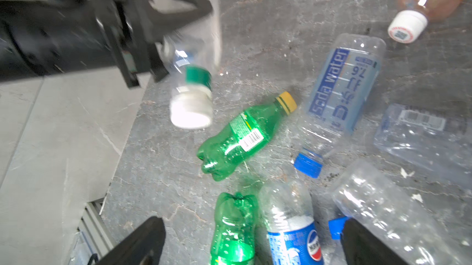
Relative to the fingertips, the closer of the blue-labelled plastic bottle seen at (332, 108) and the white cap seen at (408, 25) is the blue-labelled plastic bottle.
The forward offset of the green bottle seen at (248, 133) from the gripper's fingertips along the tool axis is 0.155 meters.
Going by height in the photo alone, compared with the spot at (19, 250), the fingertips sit higher.
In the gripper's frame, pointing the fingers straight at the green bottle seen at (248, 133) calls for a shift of 0.003 meters to the left and 0.040 meters down.
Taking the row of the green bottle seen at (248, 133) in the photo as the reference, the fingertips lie below it.
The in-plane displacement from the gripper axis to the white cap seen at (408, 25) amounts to 0.168 meters to the right and 0.083 meters up.
